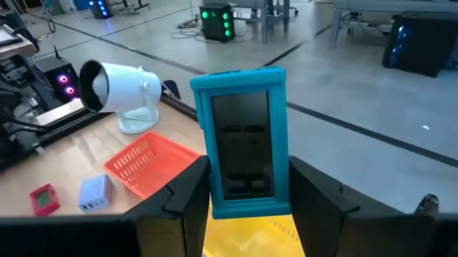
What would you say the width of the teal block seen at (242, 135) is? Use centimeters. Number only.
3.2
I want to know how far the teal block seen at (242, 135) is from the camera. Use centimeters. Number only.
9.2
